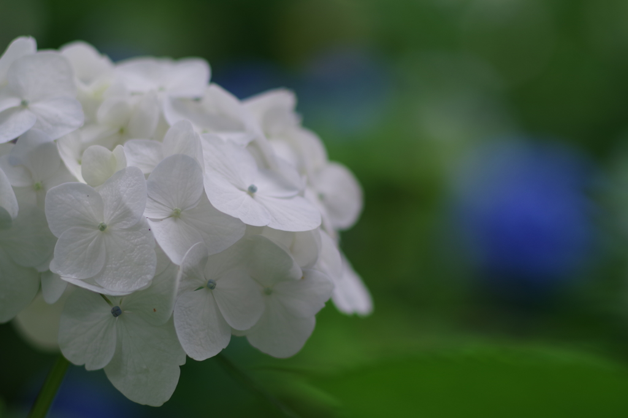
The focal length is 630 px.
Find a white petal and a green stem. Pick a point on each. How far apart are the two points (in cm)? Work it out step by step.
White petal: at (146, 361), depth ≈ 17.4 cm
Green stem: at (49, 388), depth ≈ 19.9 cm
Gap across the image ≈ 4.0 cm
Depth gap = 19.9 - 17.4 = 2.5 cm
Distance = √(gap across the image² + depth gap²) = √(4.0² + 2.5²) = 4.7 cm
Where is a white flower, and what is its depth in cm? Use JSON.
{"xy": [127, 338], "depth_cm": 17.5}
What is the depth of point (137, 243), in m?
0.169
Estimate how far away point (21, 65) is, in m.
0.195
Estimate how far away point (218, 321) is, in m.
0.179
